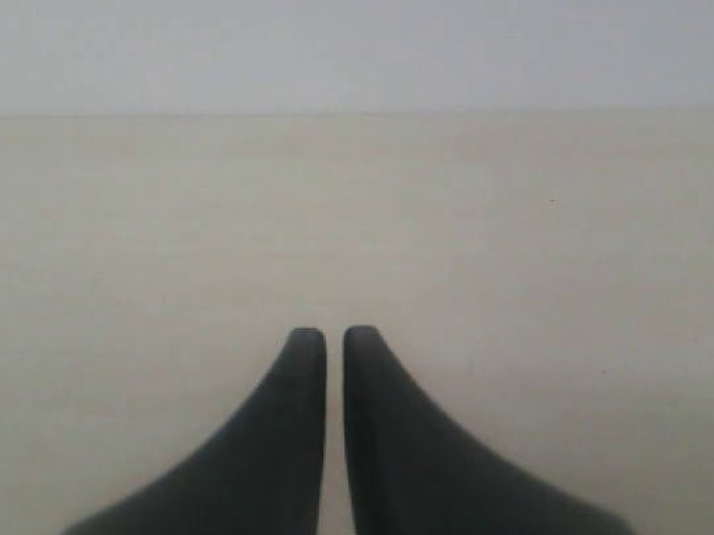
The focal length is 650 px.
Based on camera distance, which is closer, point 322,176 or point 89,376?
point 89,376

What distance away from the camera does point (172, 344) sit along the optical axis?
1.299ft

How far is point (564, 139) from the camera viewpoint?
24.25 inches

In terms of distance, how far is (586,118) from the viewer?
65.4 centimetres

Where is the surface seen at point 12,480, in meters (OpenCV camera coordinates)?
(-0.167, 0.103, 0.322)

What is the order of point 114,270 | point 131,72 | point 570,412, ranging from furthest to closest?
point 131,72, point 114,270, point 570,412

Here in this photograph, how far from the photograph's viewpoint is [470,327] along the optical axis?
405mm

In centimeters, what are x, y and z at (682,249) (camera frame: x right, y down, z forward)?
(22.8, -1.3, 47.0)

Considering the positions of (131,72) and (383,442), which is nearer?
(383,442)

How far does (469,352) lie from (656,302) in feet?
0.431

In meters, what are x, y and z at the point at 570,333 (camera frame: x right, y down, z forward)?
(0.128, 0.039, 0.401)

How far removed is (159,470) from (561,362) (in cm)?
22.5

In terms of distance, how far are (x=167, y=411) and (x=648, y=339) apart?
27.8 cm

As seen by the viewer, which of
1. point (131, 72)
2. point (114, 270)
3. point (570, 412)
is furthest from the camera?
point (131, 72)

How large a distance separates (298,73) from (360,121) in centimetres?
7.9

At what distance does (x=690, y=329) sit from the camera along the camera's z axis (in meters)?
0.404

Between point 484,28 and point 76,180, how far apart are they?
0.401 metres

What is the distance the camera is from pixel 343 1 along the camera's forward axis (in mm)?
598

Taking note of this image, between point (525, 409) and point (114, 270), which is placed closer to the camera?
point (525, 409)

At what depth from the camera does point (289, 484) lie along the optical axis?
6.8 centimetres

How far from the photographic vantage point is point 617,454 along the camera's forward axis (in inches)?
13.06

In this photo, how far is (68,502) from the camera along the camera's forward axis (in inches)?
12.28

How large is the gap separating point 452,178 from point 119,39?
1.157 feet
